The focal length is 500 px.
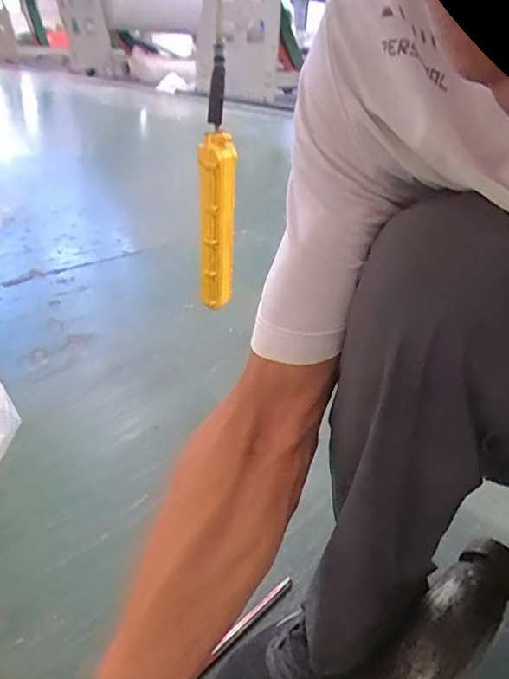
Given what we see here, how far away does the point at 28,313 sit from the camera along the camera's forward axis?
129.3cm

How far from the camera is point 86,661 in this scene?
555 millimetres

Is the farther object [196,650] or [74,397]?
[74,397]

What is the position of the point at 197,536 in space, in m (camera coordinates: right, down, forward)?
(-0.037, 0.128, 0.324)

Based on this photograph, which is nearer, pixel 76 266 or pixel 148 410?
pixel 148 410

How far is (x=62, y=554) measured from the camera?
0.669 meters

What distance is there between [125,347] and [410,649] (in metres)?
0.923

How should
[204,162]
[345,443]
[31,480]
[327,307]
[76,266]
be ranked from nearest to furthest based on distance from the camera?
[327,307] → [345,443] → [31,480] → [204,162] → [76,266]

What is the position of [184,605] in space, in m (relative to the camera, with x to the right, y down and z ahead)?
(-0.045, 0.171, 0.318)

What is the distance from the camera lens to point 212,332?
123.0 centimetres

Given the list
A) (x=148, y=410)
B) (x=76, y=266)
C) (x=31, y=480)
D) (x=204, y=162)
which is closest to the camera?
(x=31, y=480)

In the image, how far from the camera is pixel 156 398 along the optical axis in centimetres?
100.7

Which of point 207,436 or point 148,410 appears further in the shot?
point 148,410

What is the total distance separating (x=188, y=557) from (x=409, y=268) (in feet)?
0.735

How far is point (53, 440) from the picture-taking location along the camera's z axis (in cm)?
84.6

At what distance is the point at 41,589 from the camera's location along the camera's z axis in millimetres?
628

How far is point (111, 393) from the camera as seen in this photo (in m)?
1.009

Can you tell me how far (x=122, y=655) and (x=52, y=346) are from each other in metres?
0.948

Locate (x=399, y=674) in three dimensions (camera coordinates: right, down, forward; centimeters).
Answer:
(11.5, 26.4, 39.2)

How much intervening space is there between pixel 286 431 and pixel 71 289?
1278 millimetres

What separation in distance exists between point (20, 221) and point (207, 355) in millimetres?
1296

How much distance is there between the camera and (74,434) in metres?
0.873

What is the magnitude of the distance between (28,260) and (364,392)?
5.330 feet
